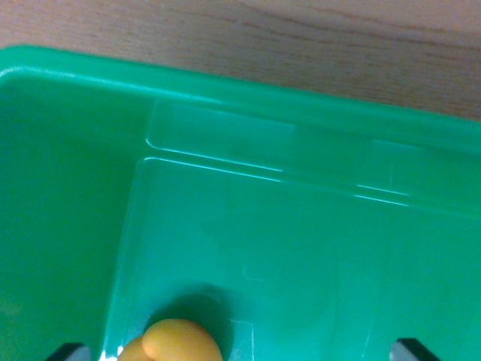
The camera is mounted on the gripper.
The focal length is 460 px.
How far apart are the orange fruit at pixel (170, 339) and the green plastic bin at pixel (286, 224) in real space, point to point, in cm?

It's about 9.6 cm.

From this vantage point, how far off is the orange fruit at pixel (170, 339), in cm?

I'd say 25.5 cm.

